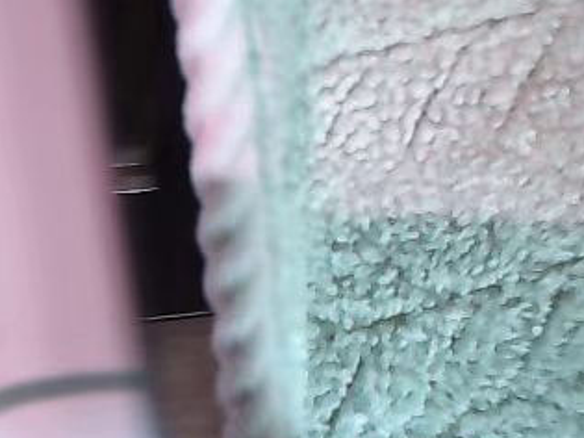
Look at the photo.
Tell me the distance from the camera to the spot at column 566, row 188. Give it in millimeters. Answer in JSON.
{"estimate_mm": 153}
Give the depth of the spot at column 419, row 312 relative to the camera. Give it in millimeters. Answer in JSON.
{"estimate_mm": 155}
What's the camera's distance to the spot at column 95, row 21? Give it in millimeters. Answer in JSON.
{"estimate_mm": 150}
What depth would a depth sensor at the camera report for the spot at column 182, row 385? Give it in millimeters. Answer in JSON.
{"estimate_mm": 160}
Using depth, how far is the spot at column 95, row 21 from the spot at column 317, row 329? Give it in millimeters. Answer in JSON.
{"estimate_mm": 68}
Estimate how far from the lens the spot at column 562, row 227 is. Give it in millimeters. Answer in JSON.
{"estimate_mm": 154}
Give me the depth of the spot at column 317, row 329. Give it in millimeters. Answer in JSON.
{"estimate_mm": 155}
